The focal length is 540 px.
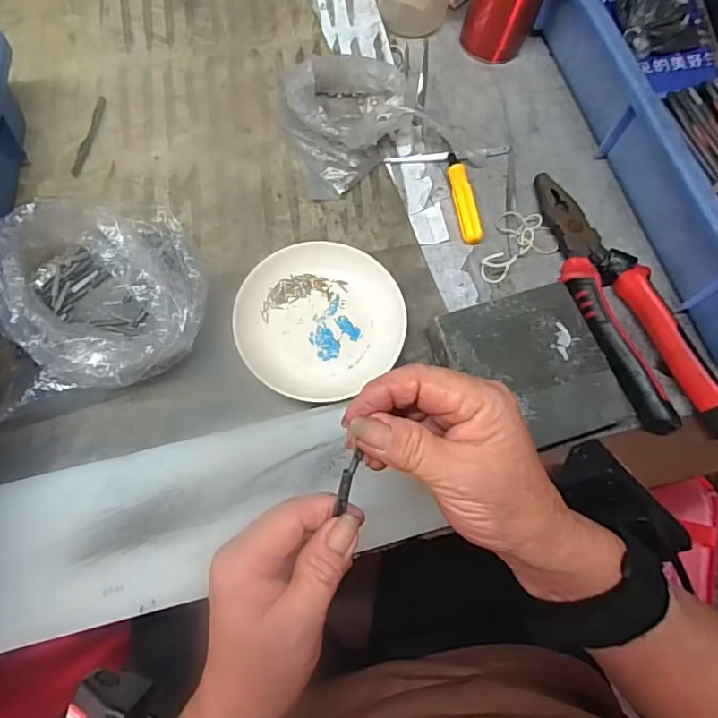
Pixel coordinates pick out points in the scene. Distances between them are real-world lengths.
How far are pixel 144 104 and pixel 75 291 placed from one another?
0.185 meters

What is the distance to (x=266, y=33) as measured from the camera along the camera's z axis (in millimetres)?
482

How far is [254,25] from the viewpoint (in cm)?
48.5

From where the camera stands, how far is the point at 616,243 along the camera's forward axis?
0.448 metres

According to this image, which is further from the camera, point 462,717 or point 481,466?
point 462,717

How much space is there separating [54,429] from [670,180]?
0.466 meters

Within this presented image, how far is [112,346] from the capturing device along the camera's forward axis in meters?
0.326

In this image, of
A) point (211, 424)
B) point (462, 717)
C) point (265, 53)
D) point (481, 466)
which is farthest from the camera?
point (265, 53)

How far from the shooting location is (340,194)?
1.424 feet

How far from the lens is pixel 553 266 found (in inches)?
17.09

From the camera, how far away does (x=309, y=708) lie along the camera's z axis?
0.359m

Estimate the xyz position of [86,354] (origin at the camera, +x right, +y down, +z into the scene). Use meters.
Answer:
(-0.168, -0.004, 0.321)

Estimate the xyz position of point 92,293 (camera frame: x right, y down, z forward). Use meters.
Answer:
(-0.198, -0.049, 0.386)

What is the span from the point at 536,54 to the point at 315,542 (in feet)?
1.605

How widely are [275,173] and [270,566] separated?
1.017 ft

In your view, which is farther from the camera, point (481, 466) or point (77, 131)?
point (77, 131)

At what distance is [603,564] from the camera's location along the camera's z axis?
0.262 meters

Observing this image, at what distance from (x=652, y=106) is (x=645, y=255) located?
0.371 ft

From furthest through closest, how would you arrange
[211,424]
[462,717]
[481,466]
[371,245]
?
[371,245] → [211,424] → [462,717] → [481,466]

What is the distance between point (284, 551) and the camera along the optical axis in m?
0.256

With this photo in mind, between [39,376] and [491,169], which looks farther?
[491,169]

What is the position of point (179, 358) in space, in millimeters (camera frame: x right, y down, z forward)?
(-123, -1, 360)

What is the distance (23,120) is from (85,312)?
192 mm
